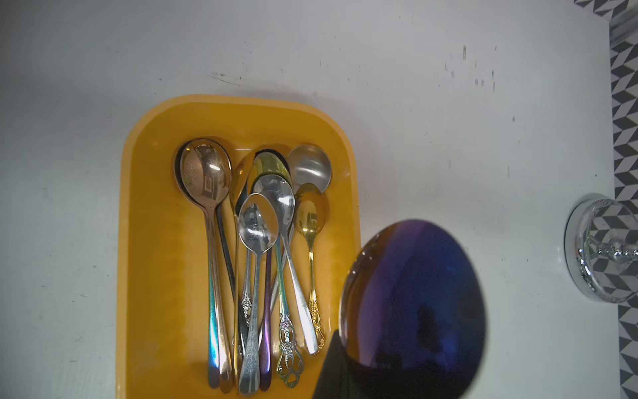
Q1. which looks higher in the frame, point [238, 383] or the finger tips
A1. In the frame, the finger tips appear higher than point [238, 383].

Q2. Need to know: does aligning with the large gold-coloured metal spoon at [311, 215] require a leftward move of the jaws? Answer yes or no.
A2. Yes.

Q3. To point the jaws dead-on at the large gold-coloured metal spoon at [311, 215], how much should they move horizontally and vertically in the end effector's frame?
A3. Shift 2.5 cm to the left and 2.3 cm down.

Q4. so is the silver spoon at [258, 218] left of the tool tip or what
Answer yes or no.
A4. Yes.

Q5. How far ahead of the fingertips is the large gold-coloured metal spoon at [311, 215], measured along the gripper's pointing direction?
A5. 14.1 cm.

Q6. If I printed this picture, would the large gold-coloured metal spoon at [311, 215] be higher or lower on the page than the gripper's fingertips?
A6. The large gold-coloured metal spoon at [311, 215] is higher in the picture.

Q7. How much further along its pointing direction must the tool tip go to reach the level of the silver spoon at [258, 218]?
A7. The silver spoon at [258, 218] is 11.4 cm ahead.

